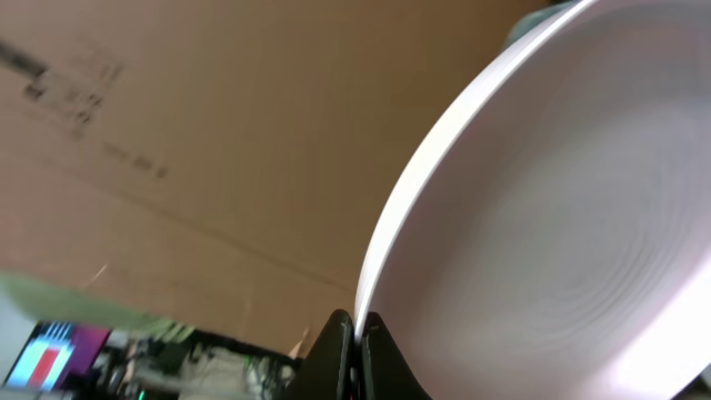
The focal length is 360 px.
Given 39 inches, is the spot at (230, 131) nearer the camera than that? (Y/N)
Y
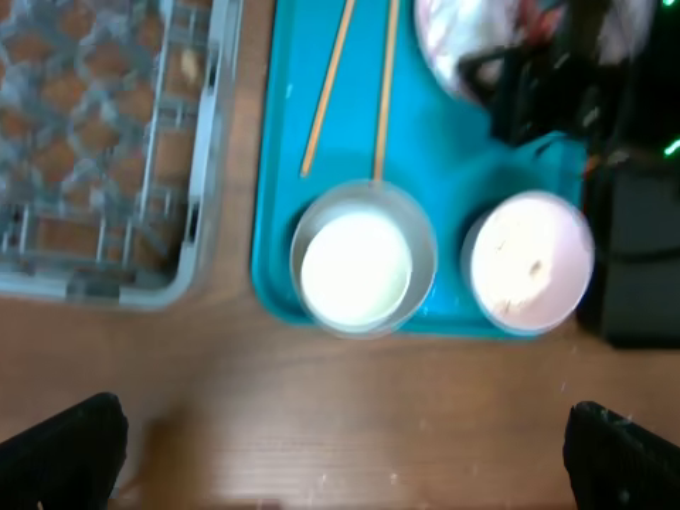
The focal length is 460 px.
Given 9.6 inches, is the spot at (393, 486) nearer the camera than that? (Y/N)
N
